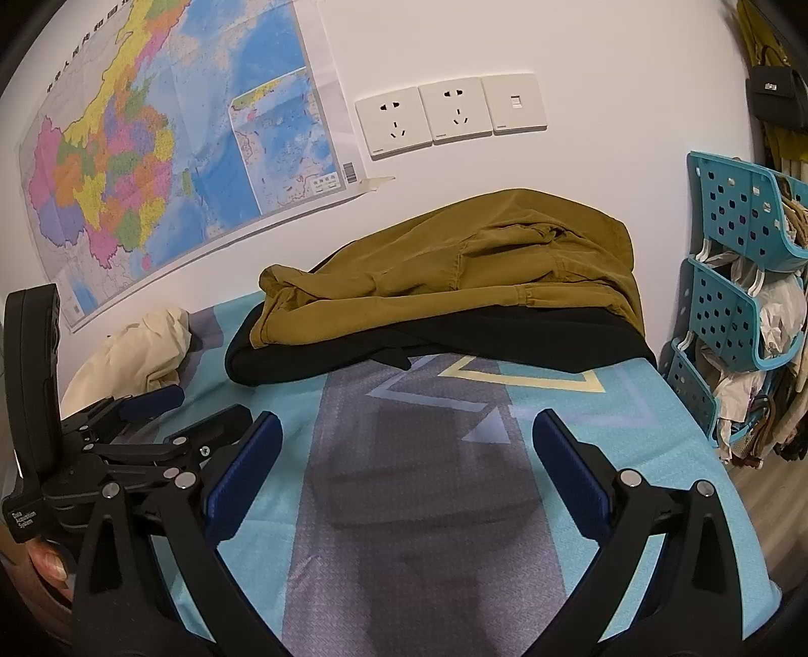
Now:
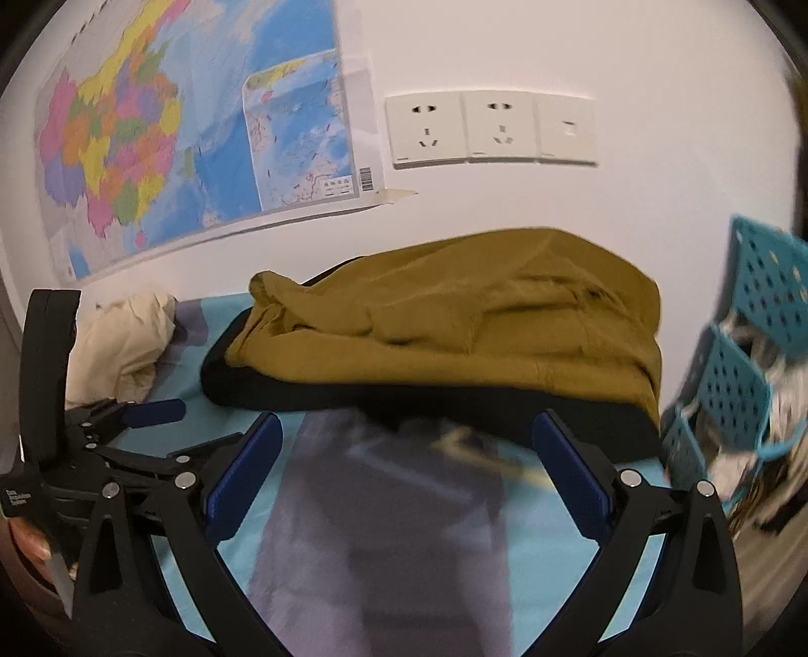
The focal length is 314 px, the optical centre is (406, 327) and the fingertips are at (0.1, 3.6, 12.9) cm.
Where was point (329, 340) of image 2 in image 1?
[340, 303]
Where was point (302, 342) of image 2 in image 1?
[316, 310]
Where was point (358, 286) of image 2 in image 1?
[357, 263]
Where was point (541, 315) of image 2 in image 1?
[514, 251]
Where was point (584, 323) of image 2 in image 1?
[552, 253]
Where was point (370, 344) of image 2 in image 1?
[375, 299]
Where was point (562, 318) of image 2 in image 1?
[533, 251]
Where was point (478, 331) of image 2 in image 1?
[462, 270]
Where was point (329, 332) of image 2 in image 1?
[339, 298]
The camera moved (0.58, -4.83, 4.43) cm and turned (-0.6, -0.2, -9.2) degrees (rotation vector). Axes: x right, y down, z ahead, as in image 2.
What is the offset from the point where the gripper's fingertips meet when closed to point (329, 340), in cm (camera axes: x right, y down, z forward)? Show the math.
In image 1: (340, 303)
Lens distortion: small
With the camera's turn undone = (340, 303) rotated by (0.6, 0.2, 9.2) degrees = (346, 290)
Disparity in y = 290 - 340 = -50 px
Pixels from centre = 290 - 327 = -37 px
Depth = (focal length * move down - pixels from centre * move ahead) / disparity = (314 * (-4.83) - (-37) * 4.43) / (-50) = (-1516.62 - (-163.91)) / (-50) = -1352.71 / (-50) = 27.1 cm
Right of the camera = (x - centre x) * depth / focal length = (329 - 406) * 27.1 / 314 = -6.6 cm
Down from the camera = (y - centre y) * depth / focal length = (340 - 327) * 27.1 / 314 = 1.1 cm
Offset = (right, down, depth) - fingertips = (-6.6, 1.1, 27.1) - (0.1, 3.6, 12.9) = (-6.7, -2.5, 14.2) cm
Would the fingertips close on that exact spot? no
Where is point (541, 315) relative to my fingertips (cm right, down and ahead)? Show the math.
In image 1: (514, 251)
Lens distortion: small
With the camera's turn undone = (514, 251) rotated by (0.6, 0.2, 9.2) degrees = (527, 266)
Disparity in y = 266 - 315 = -49 px
Pixels from centre = 266 - 327 = -61 px
Depth = (focal length * move down - pixels from centre * move ahead) / disparity = (314 * (-4.83) - (-61) * 4.43) / (-49) = (-1516.62 - (-270.23)) / (-49) = -1246.39 / (-49) = 25.4 cm
Right of the camera: about 11.8 cm
Down from the camera: about -1.1 cm
Offset = (right, down, depth) - fingertips = (11.8, -1.1, 25.4) - (0.1, 3.6, 12.9) = (11.7, -4.7, 12.5) cm
Would the fingertips close on that exact spot? no
